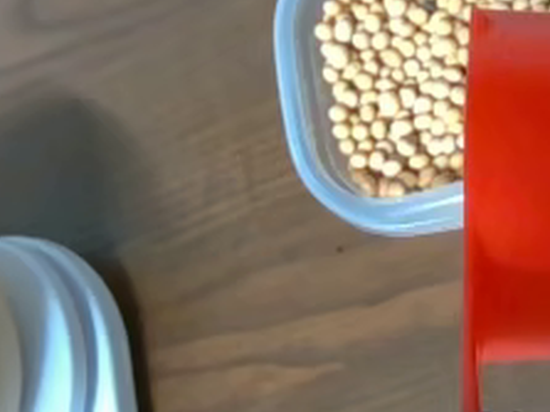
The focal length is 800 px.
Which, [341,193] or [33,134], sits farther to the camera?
[33,134]

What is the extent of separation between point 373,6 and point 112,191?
0.19 m

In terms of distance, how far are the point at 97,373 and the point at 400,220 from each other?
0.580 feet

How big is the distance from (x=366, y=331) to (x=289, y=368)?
0.125ft

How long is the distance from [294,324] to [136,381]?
8.5 cm

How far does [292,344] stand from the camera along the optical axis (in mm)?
340

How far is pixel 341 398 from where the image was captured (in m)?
0.32

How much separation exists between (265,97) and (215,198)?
5.1 cm

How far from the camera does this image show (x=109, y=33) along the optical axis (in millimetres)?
447

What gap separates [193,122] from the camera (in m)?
0.40

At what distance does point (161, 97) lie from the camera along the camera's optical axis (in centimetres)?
41.6

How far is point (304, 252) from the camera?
347 millimetres

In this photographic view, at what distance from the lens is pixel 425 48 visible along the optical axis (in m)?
0.27

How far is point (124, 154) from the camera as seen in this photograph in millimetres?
421

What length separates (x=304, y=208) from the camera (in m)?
0.35

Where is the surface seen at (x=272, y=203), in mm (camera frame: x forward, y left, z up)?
(363, -1, 1)

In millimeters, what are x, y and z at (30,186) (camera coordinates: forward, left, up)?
(453, 121, 10)

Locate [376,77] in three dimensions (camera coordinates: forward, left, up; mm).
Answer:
(278, -36, 44)

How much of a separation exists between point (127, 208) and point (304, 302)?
114 mm
